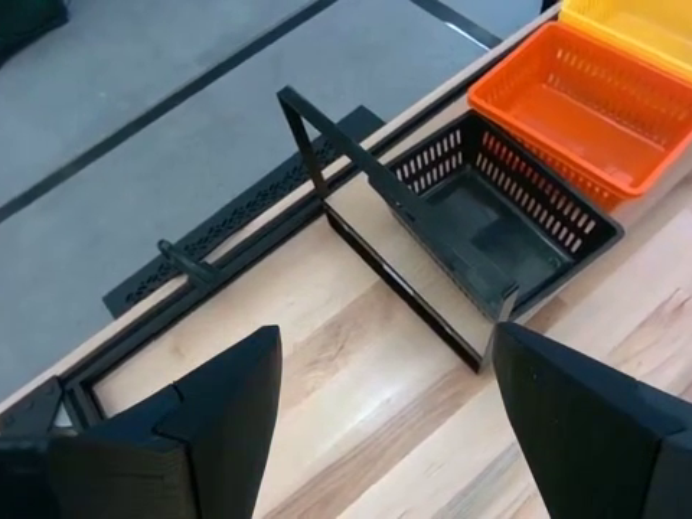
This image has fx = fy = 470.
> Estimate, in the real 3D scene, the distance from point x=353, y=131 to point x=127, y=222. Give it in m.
About 1.06 m, straight-line.
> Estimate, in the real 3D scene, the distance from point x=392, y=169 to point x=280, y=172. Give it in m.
About 0.52 m, straight-line.
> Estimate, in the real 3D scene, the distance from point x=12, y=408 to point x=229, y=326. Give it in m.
About 0.20 m, straight-line.
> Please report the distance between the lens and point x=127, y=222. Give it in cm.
Estimated at 160 cm.
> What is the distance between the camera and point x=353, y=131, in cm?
About 88 cm.
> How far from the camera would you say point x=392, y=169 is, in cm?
About 38 cm.
